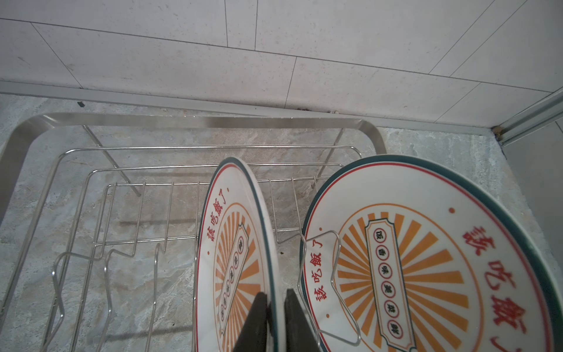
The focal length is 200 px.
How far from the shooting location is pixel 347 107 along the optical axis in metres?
0.369

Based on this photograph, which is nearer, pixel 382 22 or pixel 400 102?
pixel 382 22

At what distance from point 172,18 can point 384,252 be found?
1.091 ft

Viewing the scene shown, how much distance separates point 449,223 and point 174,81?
14.75 inches

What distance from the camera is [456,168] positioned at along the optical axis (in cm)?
34.1

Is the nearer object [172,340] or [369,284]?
[369,284]

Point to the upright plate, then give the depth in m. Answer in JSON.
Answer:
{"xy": [234, 243], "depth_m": 0.147}

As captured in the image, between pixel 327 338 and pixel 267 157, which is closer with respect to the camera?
pixel 327 338

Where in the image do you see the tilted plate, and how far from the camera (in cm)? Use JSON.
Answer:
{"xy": [427, 259], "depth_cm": 13.3}

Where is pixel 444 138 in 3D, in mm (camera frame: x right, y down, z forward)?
(319, -87, 362)

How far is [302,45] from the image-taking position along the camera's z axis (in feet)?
0.892

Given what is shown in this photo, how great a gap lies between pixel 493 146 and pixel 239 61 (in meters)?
0.486

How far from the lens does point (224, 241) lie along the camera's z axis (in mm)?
169

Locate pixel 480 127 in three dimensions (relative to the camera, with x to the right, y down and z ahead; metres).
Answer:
(0.437, -0.122, 0.411)

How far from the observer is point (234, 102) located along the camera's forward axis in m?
0.351

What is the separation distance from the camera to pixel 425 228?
13.4 centimetres

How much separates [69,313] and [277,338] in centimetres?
26.1

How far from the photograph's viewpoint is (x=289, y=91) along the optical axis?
335 millimetres

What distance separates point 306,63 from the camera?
0.964 ft
